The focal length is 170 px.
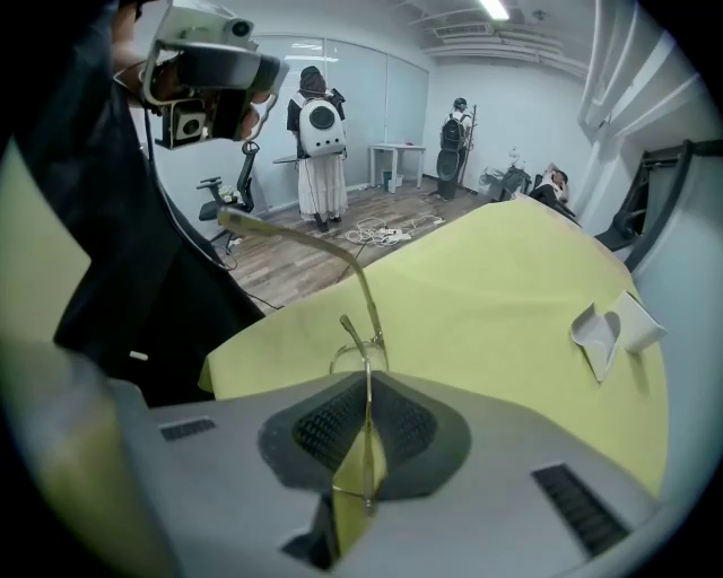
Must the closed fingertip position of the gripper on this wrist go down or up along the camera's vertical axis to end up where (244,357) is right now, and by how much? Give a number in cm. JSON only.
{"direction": "down", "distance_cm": 2.5}

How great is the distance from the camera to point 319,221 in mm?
1626

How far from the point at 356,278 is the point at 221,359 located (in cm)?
19.5

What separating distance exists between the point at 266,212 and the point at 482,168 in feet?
11.711

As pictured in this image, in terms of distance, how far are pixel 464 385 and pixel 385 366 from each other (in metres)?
0.080

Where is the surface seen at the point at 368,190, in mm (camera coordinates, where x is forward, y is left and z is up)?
(2611, -6, 1591)

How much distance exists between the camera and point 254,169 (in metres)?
1.600

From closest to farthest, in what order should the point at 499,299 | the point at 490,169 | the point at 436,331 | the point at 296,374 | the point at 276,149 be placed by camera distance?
the point at 296,374, the point at 436,331, the point at 499,299, the point at 276,149, the point at 490,169

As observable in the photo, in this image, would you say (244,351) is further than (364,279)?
No

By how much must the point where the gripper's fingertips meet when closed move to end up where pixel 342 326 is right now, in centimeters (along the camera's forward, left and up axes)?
(7.4, 2.1, 0.8)

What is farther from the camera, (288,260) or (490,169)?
(490,169)

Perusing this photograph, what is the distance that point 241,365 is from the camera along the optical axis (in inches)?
5.70

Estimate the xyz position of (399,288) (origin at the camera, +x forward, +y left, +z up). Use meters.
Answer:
(0.218, -0.040, -0.004)

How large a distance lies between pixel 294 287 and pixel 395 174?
7.572 ft

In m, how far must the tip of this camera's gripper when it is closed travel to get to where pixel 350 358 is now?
0.054

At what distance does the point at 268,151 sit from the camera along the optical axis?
1.572m

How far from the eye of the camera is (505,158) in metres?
1.914

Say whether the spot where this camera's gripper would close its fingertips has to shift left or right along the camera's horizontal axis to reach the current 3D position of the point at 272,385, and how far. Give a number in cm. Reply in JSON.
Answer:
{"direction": "left", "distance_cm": 8.4}

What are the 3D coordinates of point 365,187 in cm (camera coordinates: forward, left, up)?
(265.0, 5.1, 166.0)

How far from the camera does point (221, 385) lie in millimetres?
128

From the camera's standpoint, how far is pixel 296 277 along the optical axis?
124.9 cm

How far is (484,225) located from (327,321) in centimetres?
42.1

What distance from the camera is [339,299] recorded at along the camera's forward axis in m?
0.205

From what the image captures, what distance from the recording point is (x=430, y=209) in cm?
214.8

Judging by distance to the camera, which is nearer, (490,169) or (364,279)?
(364,279)

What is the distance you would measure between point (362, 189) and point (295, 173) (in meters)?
1.131

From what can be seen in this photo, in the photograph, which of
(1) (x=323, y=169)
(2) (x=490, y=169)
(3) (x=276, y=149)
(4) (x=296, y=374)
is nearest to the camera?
(4) (x=296, y=374)
